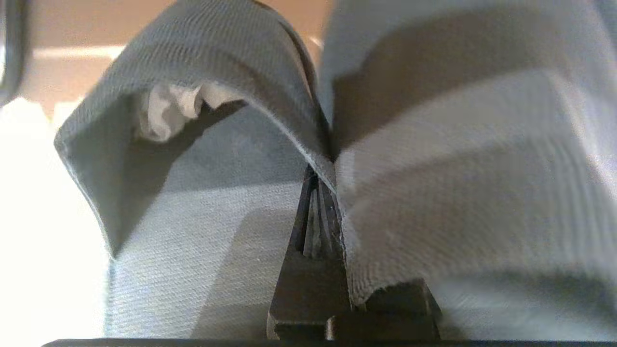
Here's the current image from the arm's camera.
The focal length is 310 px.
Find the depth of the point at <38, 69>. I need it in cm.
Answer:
27.4 centimeters
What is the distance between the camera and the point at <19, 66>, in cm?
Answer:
26.9 centimeters
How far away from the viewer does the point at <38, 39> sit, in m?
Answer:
0.272 meters
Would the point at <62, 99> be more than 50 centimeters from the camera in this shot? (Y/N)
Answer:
N
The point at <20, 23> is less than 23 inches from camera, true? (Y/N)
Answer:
Y
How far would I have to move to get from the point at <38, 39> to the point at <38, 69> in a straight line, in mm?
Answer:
25 millimeters
